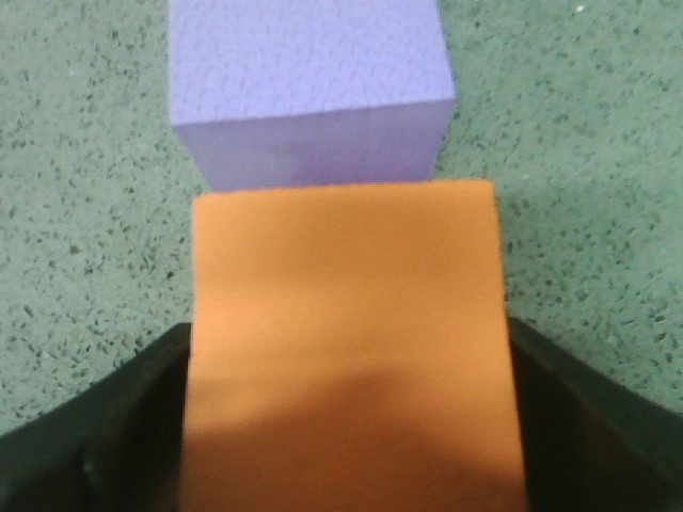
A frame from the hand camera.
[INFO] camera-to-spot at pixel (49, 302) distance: 16 centimetres.
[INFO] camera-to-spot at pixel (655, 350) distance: 15 centimetres.
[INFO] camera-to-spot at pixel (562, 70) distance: 18 centimetres.
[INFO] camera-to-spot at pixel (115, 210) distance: 17 centimetres.
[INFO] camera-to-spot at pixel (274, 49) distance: 11 centimetres.
